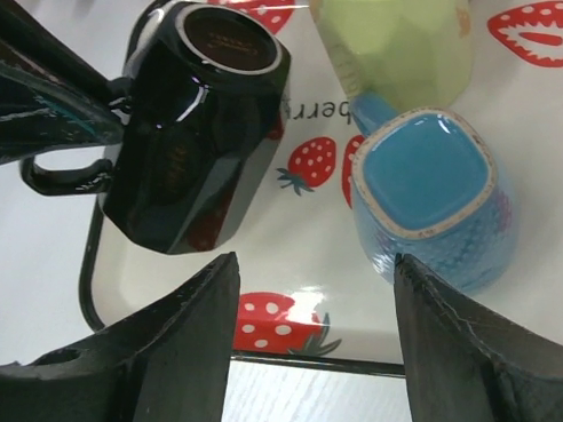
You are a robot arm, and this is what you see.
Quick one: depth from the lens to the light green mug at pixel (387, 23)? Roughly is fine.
0.22 metres
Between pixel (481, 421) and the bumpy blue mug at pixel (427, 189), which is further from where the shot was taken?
the bumpy blue mug at pixel (427, 189)
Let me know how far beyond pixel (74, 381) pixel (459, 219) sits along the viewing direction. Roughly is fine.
0.12 metres
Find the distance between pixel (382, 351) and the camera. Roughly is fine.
0.27 metres
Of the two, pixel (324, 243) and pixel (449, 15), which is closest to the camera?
pixel (449, 15)
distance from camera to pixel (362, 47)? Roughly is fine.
0.23 metres
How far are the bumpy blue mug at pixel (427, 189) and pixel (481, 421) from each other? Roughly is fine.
0.12 metres
